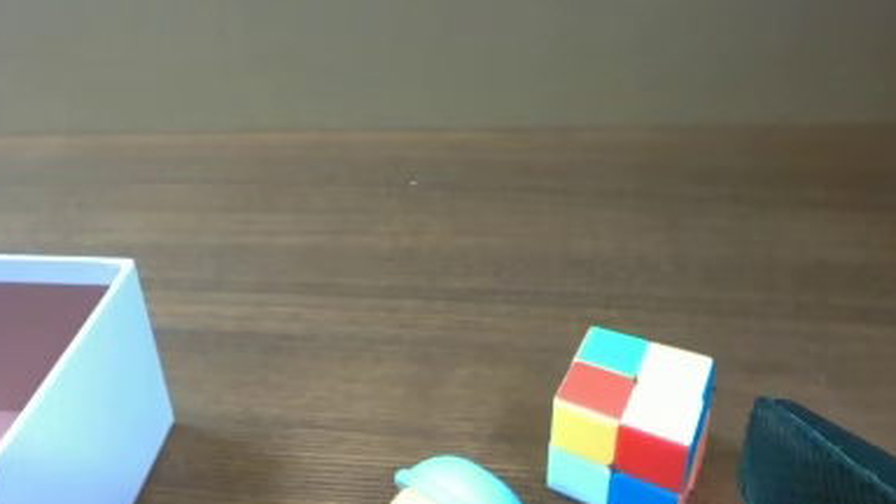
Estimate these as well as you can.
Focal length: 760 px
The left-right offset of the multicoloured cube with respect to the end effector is 9 centimetres right.
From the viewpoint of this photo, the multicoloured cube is 28 centimetres away.
